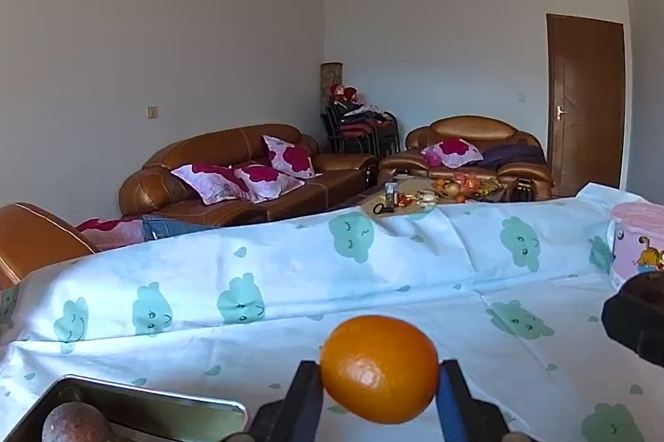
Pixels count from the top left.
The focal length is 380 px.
1. In a Cartesian frame with y pointing up over the image, would subtracting the y of the orange at pixel (x=377, y=361) from the y of the purple fruit at pixel (x=76, y=437) give a negative or positive number?
negative
2. To get the purple fruit at pixel (x=76, y=437) centred in the shot as soon as possible, should the camera turn left or right?
left
3. If you average the pixel positions of the orange at pixel (x=377, y=361) and the purple fruit at pixel (x=76, y=437), is the result to the right or left of the purple fruit at pixel (x=76, y=437)?
right
